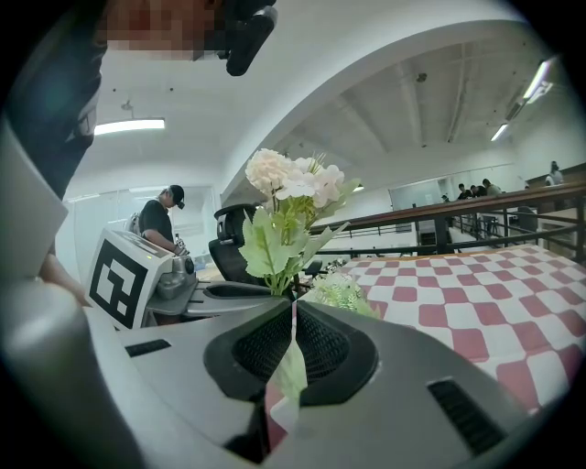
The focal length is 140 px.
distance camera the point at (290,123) Roughly 1264mm.
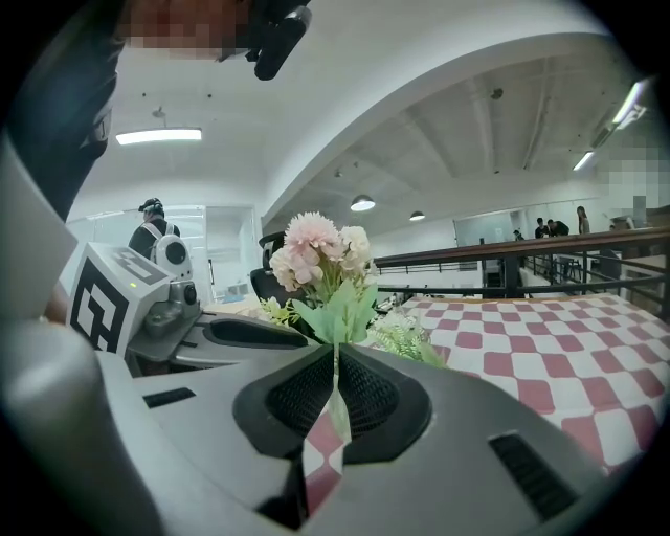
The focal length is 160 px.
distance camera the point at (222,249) Roughly 2863mm.
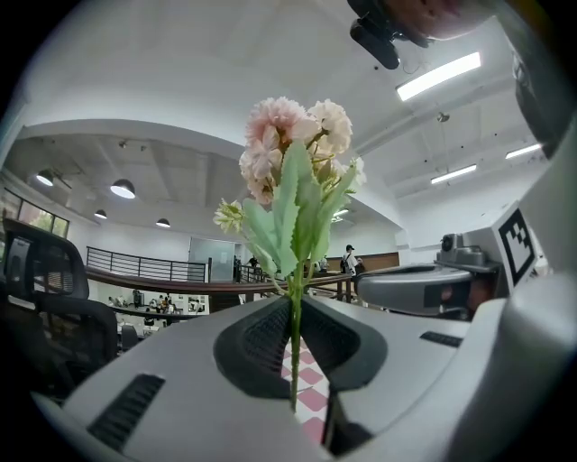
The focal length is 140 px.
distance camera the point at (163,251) Roughly 4322mm.
